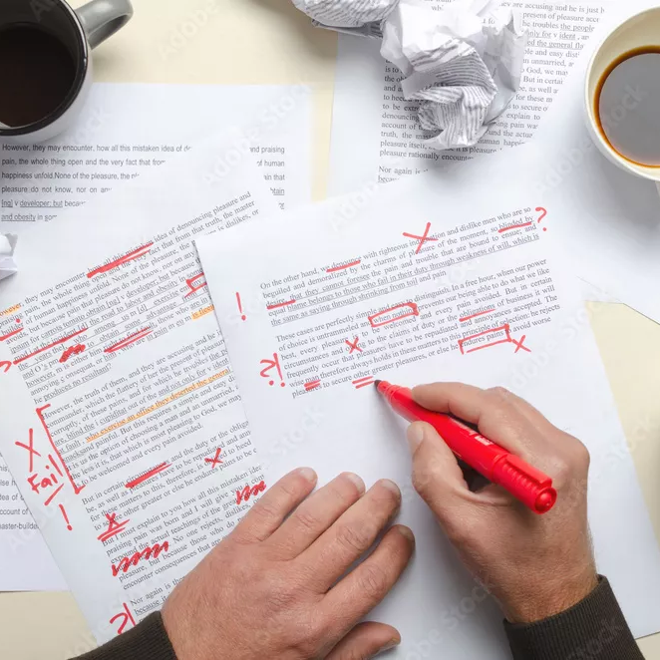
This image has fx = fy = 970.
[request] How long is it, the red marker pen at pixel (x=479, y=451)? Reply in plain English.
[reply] I'd put the red marker pen at pixel (x=479, y=451) at 11.2 cm.
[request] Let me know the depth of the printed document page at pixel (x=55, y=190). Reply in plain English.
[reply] Roughly 57.6 cm from the viewpoint.
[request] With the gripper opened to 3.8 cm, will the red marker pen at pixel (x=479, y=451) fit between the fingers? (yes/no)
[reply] Yes.
